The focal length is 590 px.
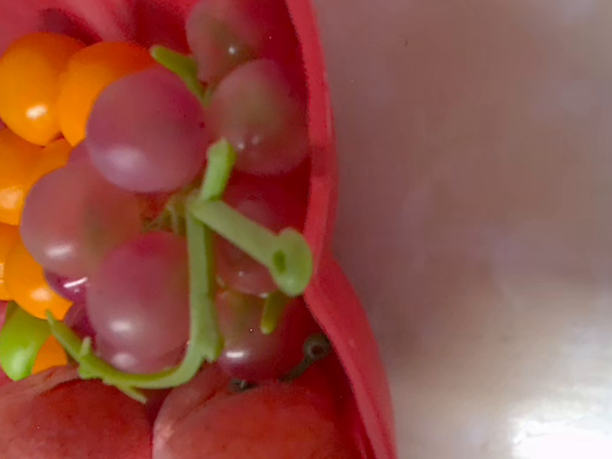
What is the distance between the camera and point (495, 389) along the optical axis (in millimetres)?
135

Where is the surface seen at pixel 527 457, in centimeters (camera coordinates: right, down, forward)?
(5.2, 5.0, 13.4)

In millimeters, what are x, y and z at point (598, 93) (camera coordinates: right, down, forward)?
(57, -25, 105)

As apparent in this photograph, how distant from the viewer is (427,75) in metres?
0.128

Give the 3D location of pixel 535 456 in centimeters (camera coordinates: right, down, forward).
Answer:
(5.4, 4.9, 13.2)

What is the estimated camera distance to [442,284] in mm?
138

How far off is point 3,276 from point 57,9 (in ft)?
0.272

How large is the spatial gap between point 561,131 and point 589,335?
4.1 cm

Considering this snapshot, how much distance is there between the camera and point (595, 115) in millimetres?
106

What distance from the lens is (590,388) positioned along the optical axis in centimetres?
12.0

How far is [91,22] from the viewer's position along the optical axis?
0.179m

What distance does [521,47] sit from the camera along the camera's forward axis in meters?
0.112

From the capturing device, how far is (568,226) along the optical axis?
0.115 metres

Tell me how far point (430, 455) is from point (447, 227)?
5.8 cm

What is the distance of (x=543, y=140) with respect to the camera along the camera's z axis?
4.48 inches
